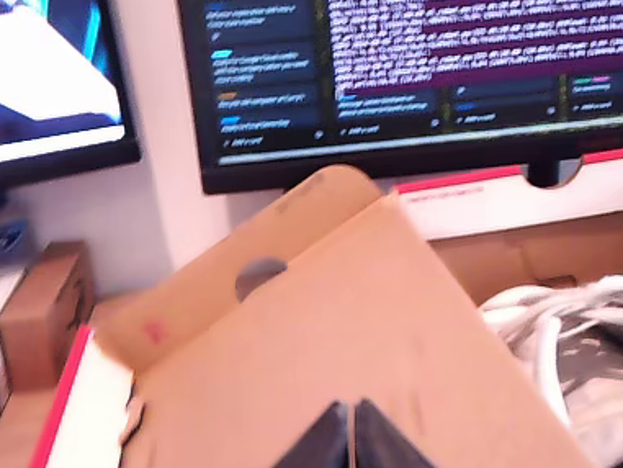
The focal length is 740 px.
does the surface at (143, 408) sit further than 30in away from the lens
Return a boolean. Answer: False
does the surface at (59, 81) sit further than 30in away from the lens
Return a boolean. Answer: False
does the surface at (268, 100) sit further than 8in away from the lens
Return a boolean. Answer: True
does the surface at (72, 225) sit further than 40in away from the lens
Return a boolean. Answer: False
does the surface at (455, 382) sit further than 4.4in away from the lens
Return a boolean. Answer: True
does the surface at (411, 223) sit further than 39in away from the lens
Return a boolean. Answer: False
